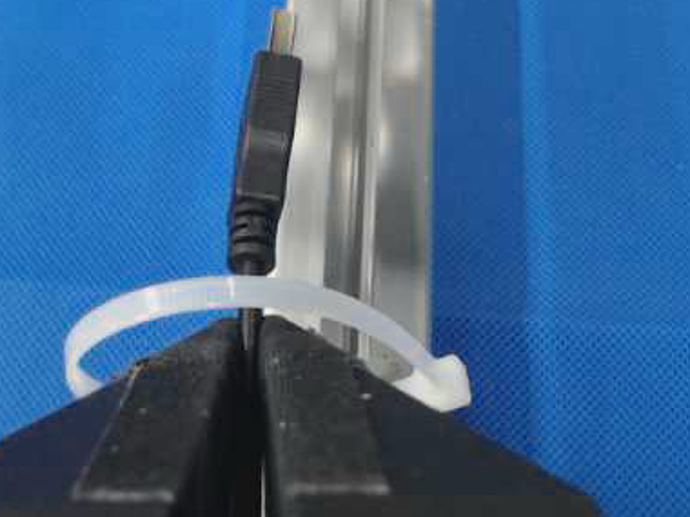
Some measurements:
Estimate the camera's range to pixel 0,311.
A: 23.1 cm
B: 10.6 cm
A
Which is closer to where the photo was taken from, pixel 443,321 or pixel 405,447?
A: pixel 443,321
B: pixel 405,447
B
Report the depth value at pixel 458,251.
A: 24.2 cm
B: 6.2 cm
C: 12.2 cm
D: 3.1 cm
A
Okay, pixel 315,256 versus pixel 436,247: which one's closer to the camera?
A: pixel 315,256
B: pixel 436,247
A
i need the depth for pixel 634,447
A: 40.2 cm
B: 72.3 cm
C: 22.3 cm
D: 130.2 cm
C
